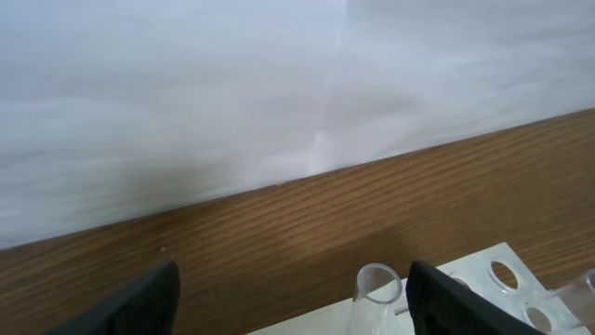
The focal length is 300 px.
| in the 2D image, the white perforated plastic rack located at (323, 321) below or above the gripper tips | below |
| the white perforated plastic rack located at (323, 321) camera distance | 8.7 inches |
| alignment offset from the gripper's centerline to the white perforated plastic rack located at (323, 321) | 0.7 inches right, 4.9 inches down |
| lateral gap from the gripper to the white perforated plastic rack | 0.7 inches right |
